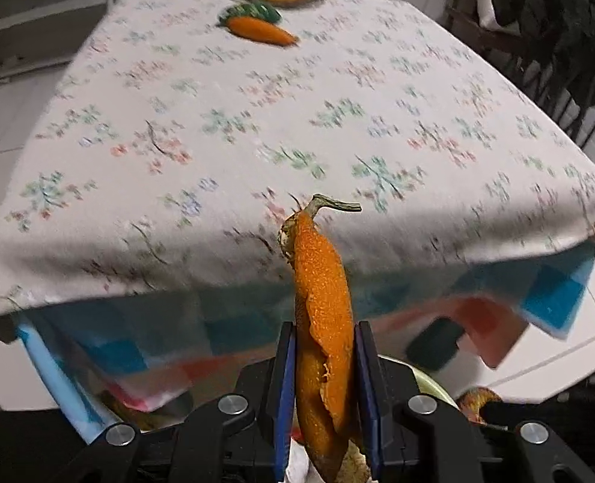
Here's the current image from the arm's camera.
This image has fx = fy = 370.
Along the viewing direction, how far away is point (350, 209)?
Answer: 19.5cm.
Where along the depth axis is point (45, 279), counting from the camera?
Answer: 16.9cm.
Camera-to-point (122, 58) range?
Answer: 29.2cm.
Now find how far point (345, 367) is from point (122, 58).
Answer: 33.7cm.
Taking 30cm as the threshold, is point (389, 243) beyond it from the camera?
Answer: Nope.
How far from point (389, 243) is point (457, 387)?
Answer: 48.3cm.
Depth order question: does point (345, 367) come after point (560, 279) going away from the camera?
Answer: Nope.
